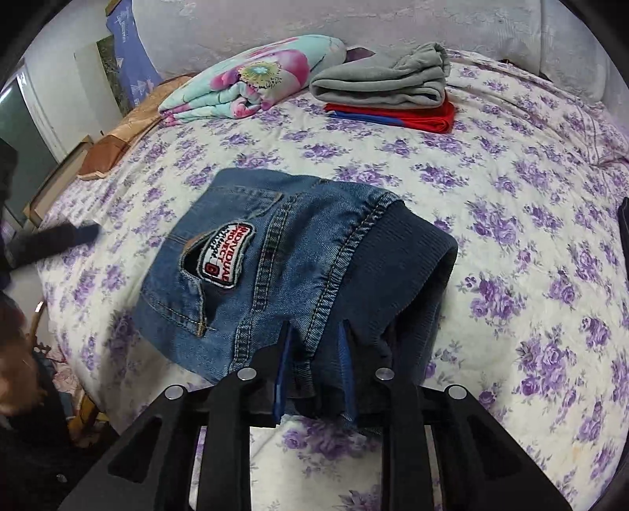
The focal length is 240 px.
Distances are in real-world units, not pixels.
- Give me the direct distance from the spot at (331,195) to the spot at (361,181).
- 5.9 inches
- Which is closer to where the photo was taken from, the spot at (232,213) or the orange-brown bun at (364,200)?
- There isn't an orange-brown bun in this view.
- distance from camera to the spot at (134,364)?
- 6.8 inches
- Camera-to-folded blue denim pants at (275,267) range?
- 4.9 inches
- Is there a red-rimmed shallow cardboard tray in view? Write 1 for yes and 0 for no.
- 0
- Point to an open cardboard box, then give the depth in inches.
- This photo doesn't show any open cardboard box.
